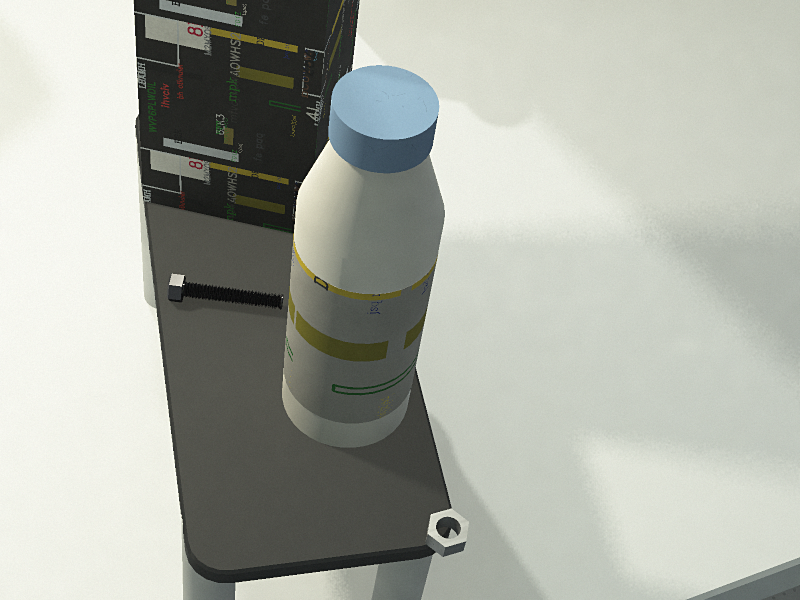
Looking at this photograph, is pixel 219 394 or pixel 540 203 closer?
pixel 219 394

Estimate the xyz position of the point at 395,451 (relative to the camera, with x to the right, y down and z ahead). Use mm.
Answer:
(-2, 52, 480)

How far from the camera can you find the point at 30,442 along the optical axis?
582 millimetres

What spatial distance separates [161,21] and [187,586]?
194 millimetres

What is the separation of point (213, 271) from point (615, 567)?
0.207 m

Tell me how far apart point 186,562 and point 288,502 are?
1.63 inches

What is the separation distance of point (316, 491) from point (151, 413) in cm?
15.4

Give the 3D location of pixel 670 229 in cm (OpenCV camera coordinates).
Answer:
(13.7, -3.6, 70.2)

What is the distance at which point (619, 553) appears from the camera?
0.580m

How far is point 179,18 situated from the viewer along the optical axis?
466 millimetres

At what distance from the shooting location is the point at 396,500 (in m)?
0.468

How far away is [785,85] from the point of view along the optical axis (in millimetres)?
783

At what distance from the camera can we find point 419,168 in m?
0.394

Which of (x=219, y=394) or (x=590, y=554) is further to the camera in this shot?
(x=590, y=554)

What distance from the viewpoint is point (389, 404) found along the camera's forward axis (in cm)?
46.6

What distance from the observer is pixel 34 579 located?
54.3 cm

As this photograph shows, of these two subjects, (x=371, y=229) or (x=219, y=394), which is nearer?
(x=371, y=229)
